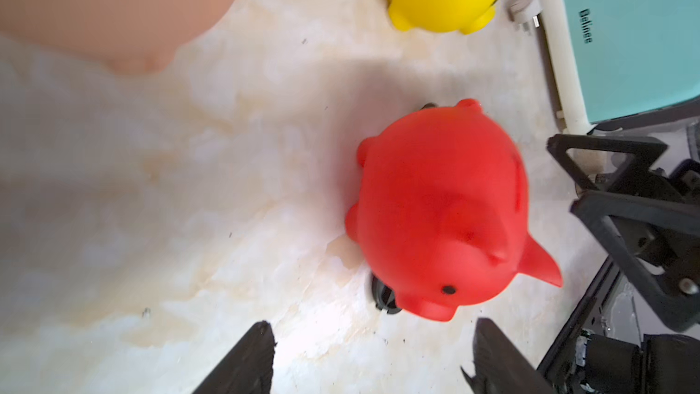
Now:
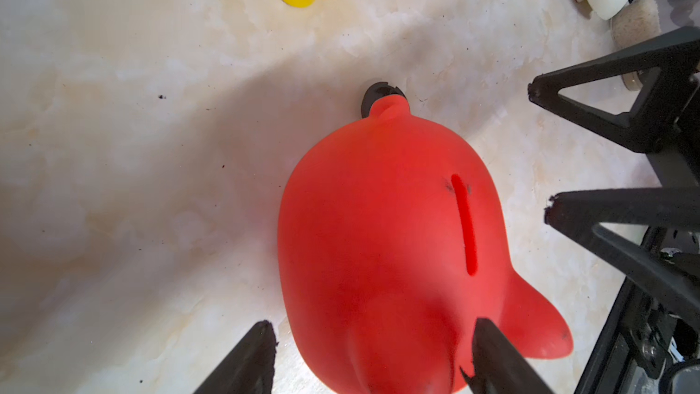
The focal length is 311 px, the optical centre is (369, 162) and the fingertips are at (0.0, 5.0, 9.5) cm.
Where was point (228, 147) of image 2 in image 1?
[332, 97]
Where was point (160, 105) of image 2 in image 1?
[302, 46]
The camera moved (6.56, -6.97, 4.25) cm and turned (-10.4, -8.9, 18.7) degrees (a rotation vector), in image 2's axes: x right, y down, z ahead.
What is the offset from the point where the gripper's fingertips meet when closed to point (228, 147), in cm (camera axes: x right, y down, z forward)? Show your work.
Same point in image 1: (332, 97)
Lens distortion: small
With the camera's turn undone = (332, 97) rotated by (10.4, 8.9, -18.7) degrees = (350, 46)
Parallax in x = 350 - 228 = 122 px
Pixels from centre = 350 - 369 = -19 px
Depth = (focal length × move right - pixels from centre × move ahead) / parallax = (311 × 6.56 - (-19) × 4.25) / 122 = (2040.16 - (-80.75)) / 122 = 2120.91 / 122 = 17.4 cm
Right of the camera = (x - centre x) × depth / focal length = (228 - 369) × 17.4 / 311 = -7.9 cm
Down from the camera = (y - centre y) × depth / focal length = (147 - 162) × 17.4 / 311 = -0.8 cm
Offset = (right, down, depth) - fingertips = (-7.9, -0.8, 17.4) - (0.0, 5.0, 9.5) = (-7.9, -5.8, 7.9) cm
Is that point where the fingertips would close? no
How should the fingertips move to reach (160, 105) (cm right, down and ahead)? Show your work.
Same point in image 1: (302, 46)
Lens distortion: small
With the camera's turn undone = (302, 46) rotated by (10.4, 8.9, -18.7) degrees = (303, 4)
Parallax in x = 303 - 160 = 143 px
Pixels from centre = 303 - 369 = -66 px
Depth = (focal length × move right - pixels from centre × move ahead) / parallax = (311 × 6.56 - (-66) × 4.25) / 143 = (2040.16 - (-280.5)) / 143 = 2320.66 / 143 = 16.2 cm
Right of the camera ≈ -10.9 cm
Down from the camera ≈ -2.8 cm
Offset = (right, down, depth) - fingertips = (-10.9, -2.8, 16.2) - (0.0, 5.0, 9.5) = (-10.9, -7.8, 6.7) cm
Is that point where the fingertips would close? no
